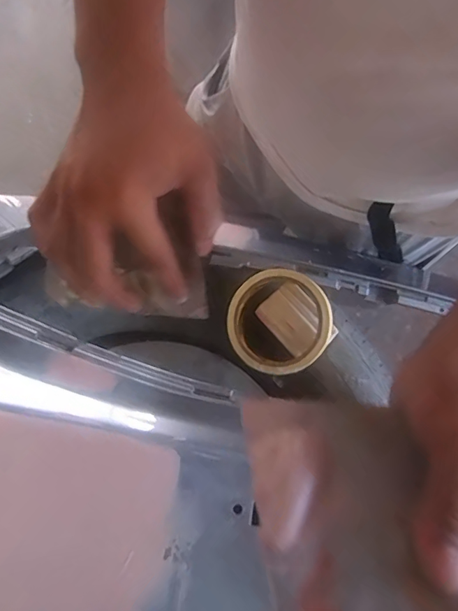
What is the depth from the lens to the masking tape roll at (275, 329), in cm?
45.9
